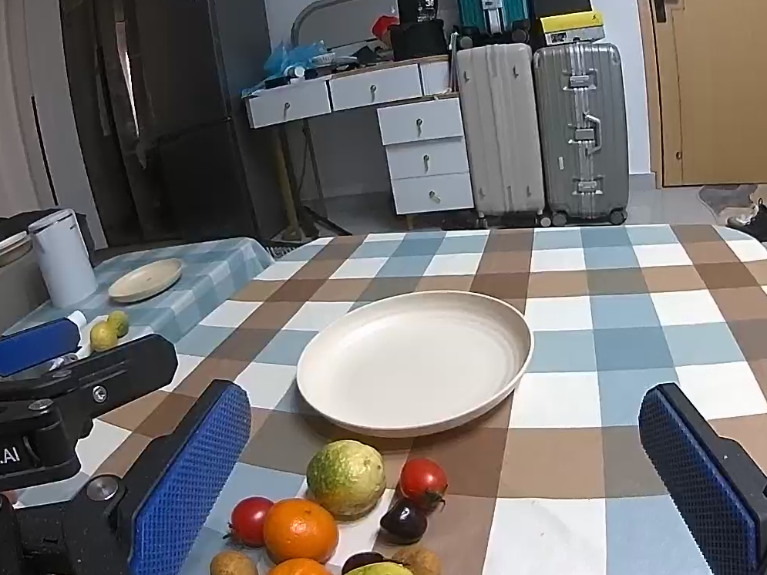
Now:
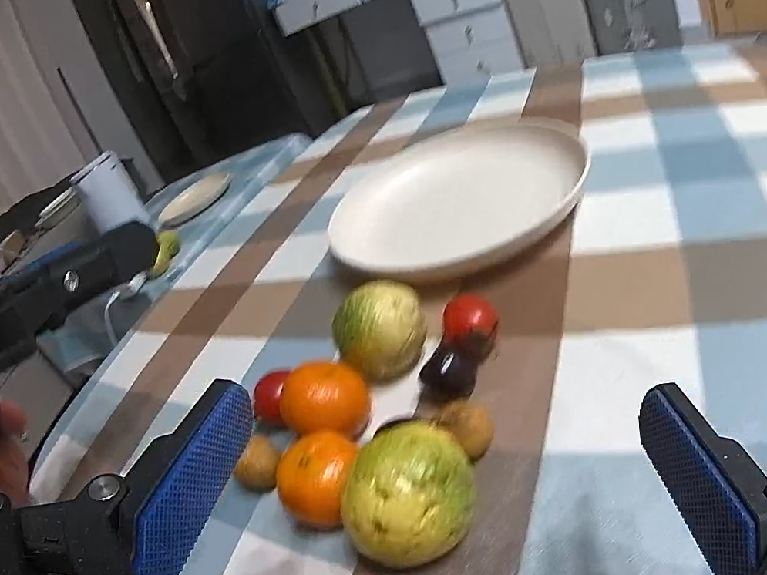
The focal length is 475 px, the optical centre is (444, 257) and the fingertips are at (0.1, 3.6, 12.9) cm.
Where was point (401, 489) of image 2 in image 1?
out of view
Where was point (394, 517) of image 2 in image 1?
out of view
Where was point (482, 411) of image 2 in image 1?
[434, 555]
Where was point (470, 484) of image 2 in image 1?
out of view
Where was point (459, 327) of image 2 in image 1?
[416, 486]
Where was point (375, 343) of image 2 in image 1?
[347, 492]
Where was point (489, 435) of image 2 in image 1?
[438, 573]
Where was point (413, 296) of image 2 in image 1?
[378, 455]
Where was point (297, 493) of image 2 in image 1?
out of view
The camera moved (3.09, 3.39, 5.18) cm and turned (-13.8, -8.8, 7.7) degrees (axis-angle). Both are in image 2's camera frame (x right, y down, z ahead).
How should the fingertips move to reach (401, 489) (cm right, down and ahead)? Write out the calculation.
In image 1: out of view, so can't triangulate
Estimated depth ≈ 13.7 cm
Right of the camera ≈ -1.4 cm
Down from the camera ≈ 7.3 cm
From the fingertips = (right, down, depth) − fingertips = (-1.4, 7.3, 13.7) − (0.1, 3.6, 12.9) = (-1.5, 3.7, 0.8) cm
Between the fingers? no
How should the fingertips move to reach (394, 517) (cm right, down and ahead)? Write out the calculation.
In image 1: out of view, so can't triangulate
Estimated depth ≈ 13.3 cm
Right of the camera ≈ -1.6 cm
Down from the camera ≈ 8.2 cm
From the fingertips = (right, down, depth) − fingertips = (-1.6, 8.2, 13.3) − (0.1, 3.6, 12.9) = (-1.7, 4.6, 0.4) cm
Between the fingers? no
